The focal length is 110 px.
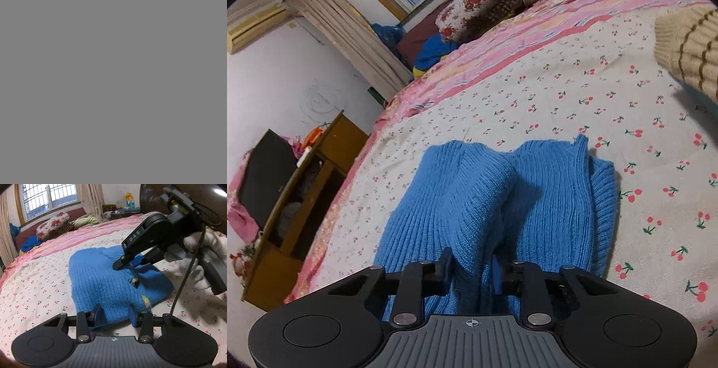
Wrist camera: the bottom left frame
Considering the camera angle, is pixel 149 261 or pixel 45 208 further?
pixel 45 208

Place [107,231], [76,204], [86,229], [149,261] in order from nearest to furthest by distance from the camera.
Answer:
[149,261] < [107,231] < [86,229] < [76,204]

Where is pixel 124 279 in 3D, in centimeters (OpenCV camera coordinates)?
(1.7, -0.6, 18.4)

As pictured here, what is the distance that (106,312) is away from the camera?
0.159 metres

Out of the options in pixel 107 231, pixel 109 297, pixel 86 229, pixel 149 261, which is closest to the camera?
pixel 109 297

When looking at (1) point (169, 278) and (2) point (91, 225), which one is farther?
(2) point (91, 225)

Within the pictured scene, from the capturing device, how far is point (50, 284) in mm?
291

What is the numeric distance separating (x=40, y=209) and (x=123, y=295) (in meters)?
2.672

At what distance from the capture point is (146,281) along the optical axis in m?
0.201

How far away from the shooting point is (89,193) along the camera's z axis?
60.07 inches

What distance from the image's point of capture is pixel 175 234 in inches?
5.00

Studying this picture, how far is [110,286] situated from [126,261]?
5.7 cm

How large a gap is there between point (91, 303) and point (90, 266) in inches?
3.25

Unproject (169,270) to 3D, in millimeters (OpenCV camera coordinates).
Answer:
(150, -31, 262)

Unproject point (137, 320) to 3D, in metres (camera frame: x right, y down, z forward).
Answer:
(0.022, 0.038, 0.096)

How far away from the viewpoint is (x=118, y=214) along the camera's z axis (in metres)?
1.551

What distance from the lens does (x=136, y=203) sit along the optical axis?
1533 millimetres

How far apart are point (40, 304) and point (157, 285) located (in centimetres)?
28.1

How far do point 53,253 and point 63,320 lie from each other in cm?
59.7

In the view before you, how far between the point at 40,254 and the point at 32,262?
0.174 meters

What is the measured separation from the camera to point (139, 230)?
134 mm

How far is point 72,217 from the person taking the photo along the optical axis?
64.63 inches
